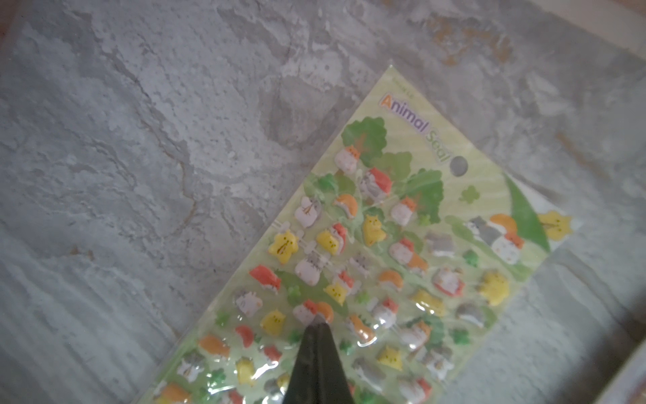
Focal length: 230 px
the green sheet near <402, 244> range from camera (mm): 95
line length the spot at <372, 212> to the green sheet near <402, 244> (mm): 18
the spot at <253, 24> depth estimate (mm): 99
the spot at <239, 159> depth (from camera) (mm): 99
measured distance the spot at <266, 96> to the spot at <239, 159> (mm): 28
